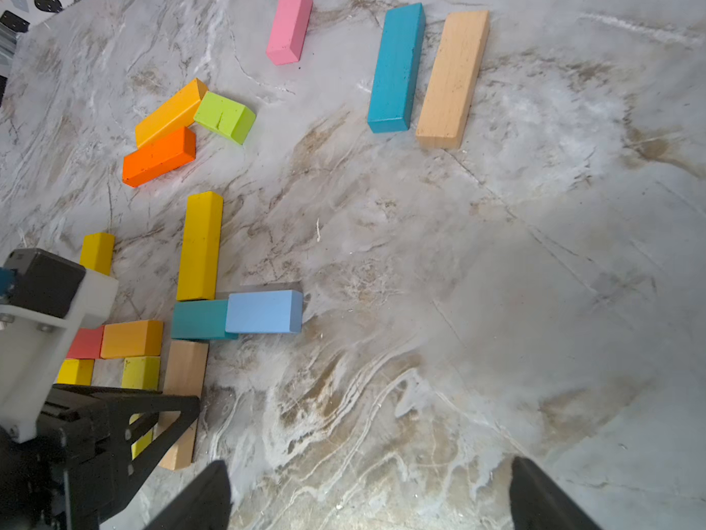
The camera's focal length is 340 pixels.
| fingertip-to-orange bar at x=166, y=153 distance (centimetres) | 36.0 |
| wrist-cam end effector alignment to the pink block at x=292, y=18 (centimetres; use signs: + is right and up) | -7.4, +14.8 |
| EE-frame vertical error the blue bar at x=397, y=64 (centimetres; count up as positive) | +10.9 |
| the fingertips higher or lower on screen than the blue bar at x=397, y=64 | lower |
